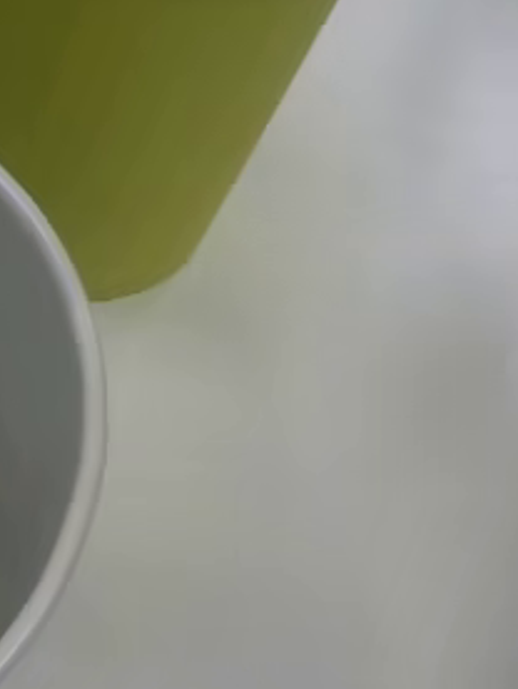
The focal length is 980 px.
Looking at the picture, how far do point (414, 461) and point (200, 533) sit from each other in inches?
5.11

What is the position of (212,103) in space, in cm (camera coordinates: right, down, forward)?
(-1.9, -9.2, 40.2)

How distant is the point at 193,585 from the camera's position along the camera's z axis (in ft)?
1.511

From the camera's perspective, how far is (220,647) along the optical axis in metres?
0.448

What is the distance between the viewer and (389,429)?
54.1cm

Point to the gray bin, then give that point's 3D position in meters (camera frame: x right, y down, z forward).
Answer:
[63, 327], at (-0.050, -0.004, 0.252)

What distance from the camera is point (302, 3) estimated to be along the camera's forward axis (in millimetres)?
376

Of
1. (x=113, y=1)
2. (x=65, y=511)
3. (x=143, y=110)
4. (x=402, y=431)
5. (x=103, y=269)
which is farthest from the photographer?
(x=402, y=431)

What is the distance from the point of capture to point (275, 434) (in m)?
0.518

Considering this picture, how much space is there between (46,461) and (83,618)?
194 millimetres

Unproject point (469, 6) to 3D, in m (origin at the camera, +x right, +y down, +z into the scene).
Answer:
(0.143, -0.230, 0.746)

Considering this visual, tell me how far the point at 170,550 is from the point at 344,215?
24.5 centimetres

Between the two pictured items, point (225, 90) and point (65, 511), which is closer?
point (65, 511)

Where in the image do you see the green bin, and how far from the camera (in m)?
(110, 55), 0.360 m

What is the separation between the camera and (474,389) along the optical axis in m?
0.573

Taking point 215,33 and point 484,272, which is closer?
point 215,33

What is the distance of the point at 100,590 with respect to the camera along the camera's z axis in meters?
0.446

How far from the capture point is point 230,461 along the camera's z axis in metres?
0.502

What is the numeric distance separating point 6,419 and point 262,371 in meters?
0.248
